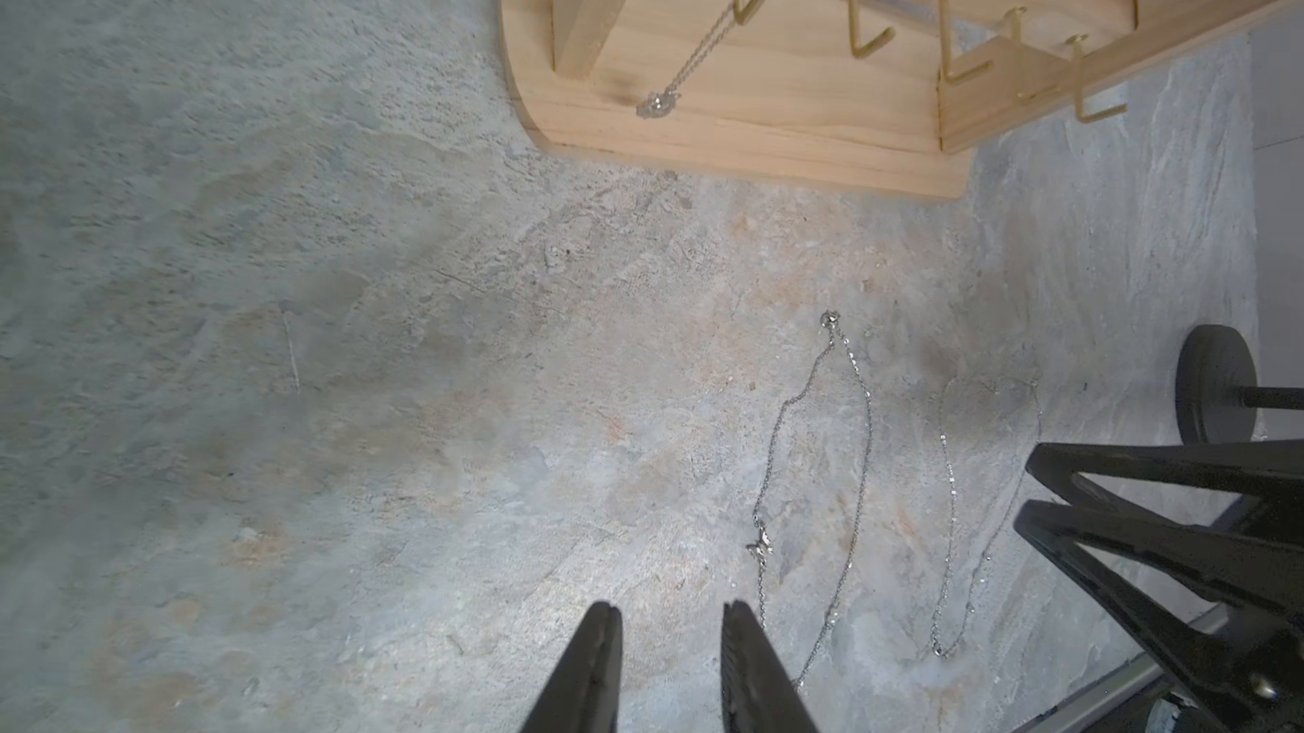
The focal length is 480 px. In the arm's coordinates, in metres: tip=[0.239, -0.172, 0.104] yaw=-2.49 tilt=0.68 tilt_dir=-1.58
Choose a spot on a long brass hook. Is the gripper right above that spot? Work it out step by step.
Long brass hook: at (1015, 14)
Going straight down, the gripper lands at: (561, 503)
Offset right in the image ~ 0.133 m
Offset up in the image ~ 0.159 m
Image right, in the arm's axes = (cos(yaw), sin(yaw)) = (cos(-2.49), sin(-2.49)) = (-0.795, -0.606)
Image up, in the arm's axes = (-sin(yaw), cos(yaw)) = (0.606, -0.795)
Move = offset right * image right + offset up * image up = 0.133 * (-0.795, -0.606) + 0.159 * (0.606, -0.795) = (-0.009, -0.207) m
Goal = tip + move = (0.239, -0.172) + (-0.009, -0.207) = (0.230, -0.379) m
Distance to move = sqrt((-0.009)**2 + (-0.207)**2) = 0.207 m
Lined up (within 0.02 m)? 0.207 >= 0.02, so no
